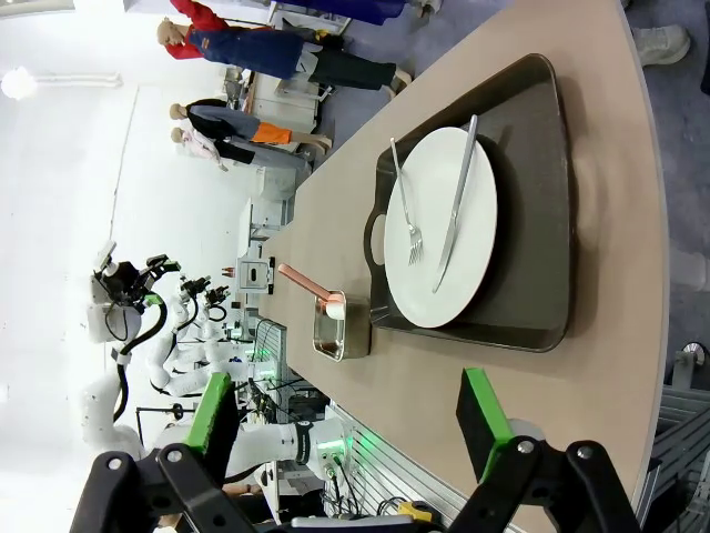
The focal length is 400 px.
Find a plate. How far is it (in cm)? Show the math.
Pixel: (433, 166)
Endpoints: (423, 327), (457, 127)
Apparent size = √((457 − 423)² + (327 − 127)²) = 203 px
True size ≈ 25.7 cm
Distance from the camera = focal length × true size / apparent size = 400 × 25.7 / 203 = 50.6 cm
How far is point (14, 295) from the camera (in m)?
4.071
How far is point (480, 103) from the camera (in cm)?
43.1
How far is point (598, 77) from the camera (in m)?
0.292
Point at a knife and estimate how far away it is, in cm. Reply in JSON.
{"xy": [449, 239], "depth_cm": 47.9}
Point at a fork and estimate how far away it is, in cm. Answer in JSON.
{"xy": [415, 233], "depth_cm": 56.0}
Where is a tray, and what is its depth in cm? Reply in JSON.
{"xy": [518, 310], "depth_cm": 38.6}
